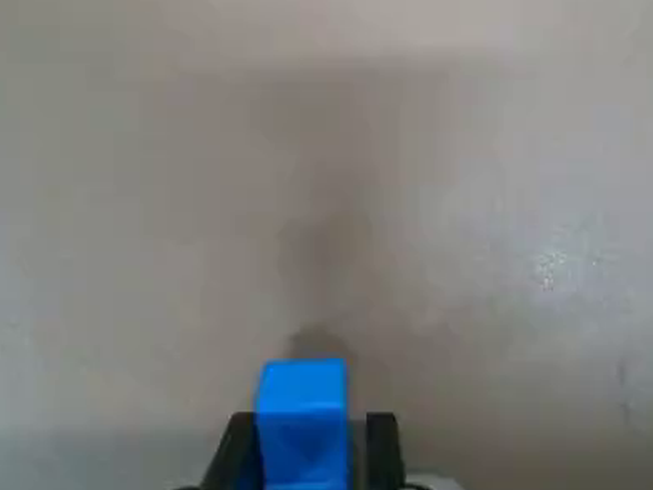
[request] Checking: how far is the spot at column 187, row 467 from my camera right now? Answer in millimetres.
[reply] roughly 172 millimetres
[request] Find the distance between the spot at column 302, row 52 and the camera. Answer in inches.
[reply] roughly 5.4 inches
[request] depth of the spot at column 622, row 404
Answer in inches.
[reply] roughly 6.7 inches
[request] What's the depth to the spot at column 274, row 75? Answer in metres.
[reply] roughly 0.139 metres
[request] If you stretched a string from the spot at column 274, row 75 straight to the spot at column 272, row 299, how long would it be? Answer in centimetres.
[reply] roughly 5.3 centimetres
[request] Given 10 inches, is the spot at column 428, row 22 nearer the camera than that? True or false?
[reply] true
